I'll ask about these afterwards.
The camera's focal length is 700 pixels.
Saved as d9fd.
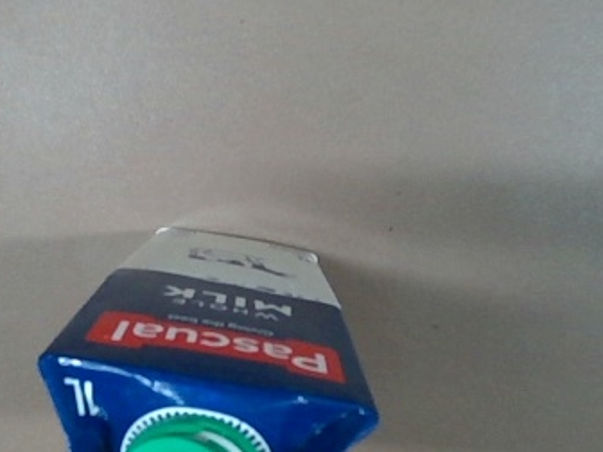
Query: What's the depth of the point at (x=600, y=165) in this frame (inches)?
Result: 13.1 in
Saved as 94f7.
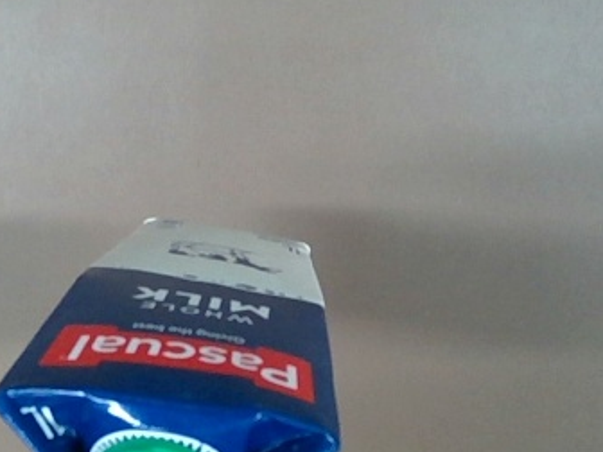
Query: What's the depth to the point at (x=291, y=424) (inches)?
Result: 4.7 in
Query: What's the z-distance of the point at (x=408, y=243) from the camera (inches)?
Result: 20.4 in
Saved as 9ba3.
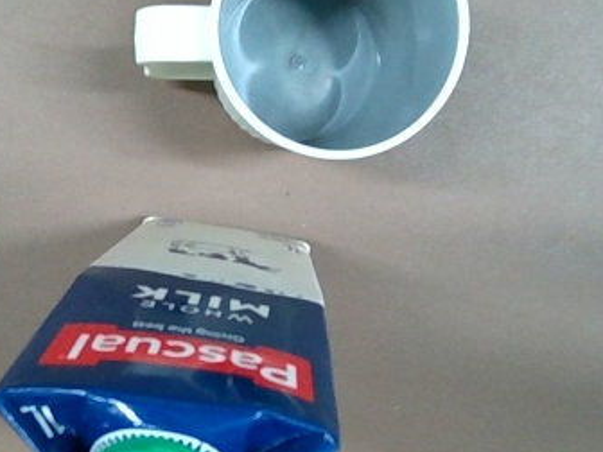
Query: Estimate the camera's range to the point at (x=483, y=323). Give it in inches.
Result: 13.6 in
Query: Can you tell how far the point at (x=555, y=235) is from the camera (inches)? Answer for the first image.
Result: 13.2 in
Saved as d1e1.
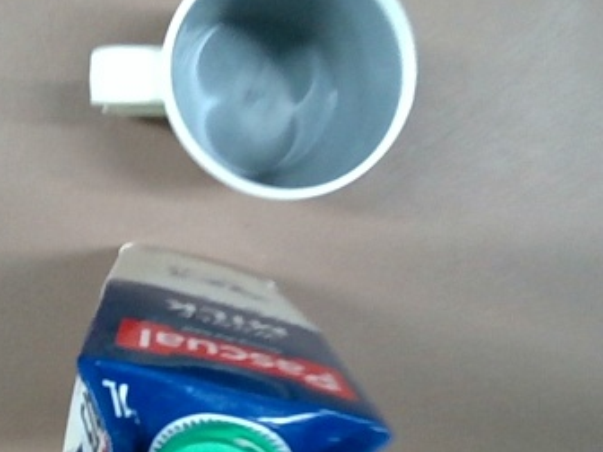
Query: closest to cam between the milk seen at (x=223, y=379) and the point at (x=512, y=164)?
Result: the milk seen at (x=223, y=379)
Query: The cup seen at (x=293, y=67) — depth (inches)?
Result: 12.6 in
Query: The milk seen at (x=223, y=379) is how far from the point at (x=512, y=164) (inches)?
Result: 9.4 in
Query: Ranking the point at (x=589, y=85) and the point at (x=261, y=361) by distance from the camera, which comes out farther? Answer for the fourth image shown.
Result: the point at (x=589, y=85)
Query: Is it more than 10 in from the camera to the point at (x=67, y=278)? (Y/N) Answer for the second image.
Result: Y
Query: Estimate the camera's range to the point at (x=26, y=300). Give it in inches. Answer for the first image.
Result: 12.7 in
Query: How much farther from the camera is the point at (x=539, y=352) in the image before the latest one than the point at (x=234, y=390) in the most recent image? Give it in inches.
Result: 8.2 in
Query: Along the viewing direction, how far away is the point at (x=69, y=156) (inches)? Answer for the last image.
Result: 12.2 in
